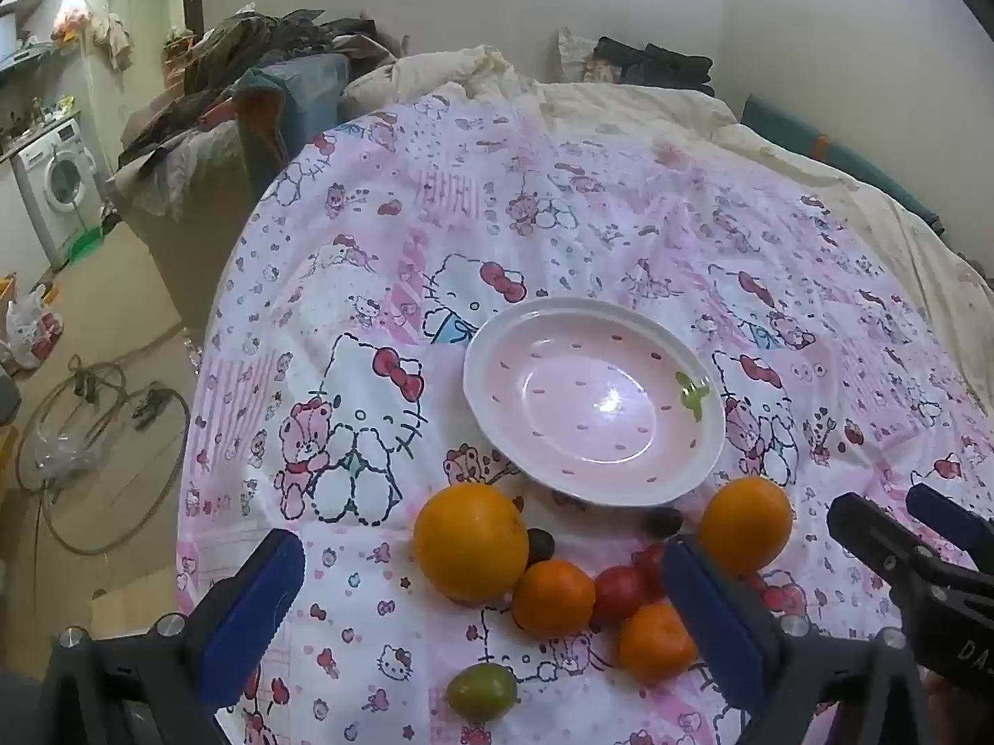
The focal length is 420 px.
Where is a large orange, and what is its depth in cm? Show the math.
Location: (469, 532)
Opposite edges: (438, 492), (505, 593)
Span in pixels = sqrt((505 - 438)^2 + (593 - 492)^2) = 121 px
Physical span: about 6.0 cm
Depth = focal length * physical span / span in pixels = 420 * 6.0 / 121 = 20.8 cm
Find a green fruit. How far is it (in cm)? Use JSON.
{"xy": [484, 689], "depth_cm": 16.0}
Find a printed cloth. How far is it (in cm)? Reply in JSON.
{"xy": [431, 213], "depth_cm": 42.7}
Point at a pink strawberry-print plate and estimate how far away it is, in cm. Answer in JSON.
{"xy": [587, 393], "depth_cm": 31.8}
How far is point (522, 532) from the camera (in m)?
0.207
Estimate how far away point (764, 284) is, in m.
0.417
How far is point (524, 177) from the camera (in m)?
0.480
